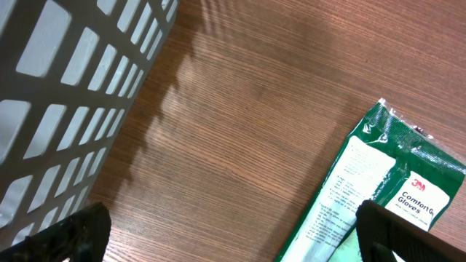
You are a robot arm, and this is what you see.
Question: Tell me which way, left or right, the TCP should go for the grey basket at [80, 46].
Answer: left

Question: Forward distance along the tool axis, fingertips to the packet at [394, 169]? In cm, please.
Answer: 13.1 cm

Question: How far ahead, along the approach direction, is the grey basket at [80, 46] from the gripper fingers? In cm, please.
Answer: 3.7 cm

Question: how much to nudge the hand left or right for the packet at [394, 169]
In cm, please.
Answer: 16.7 cm to the right

Question: vertical distance from gripper axis to the grey basket at [80, 46] (end-effector frame)? In cm, please.
Answer: 6.1 cm up

